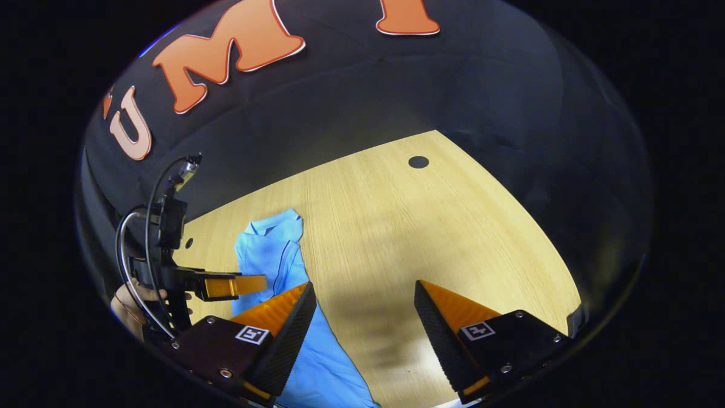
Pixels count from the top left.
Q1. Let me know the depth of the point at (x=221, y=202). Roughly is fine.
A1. 575 mm

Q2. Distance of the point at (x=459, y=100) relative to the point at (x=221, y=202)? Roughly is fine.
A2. 879 mm

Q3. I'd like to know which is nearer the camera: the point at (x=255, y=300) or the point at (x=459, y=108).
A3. the point at (x=255, y=300)

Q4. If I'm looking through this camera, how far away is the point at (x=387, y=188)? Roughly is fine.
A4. 436 mm

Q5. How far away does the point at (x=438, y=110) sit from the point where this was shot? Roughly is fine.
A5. 480 mm

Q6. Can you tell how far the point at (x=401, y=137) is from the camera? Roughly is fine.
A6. 564 mm

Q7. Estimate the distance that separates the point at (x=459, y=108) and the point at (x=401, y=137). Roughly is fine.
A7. 219 mm

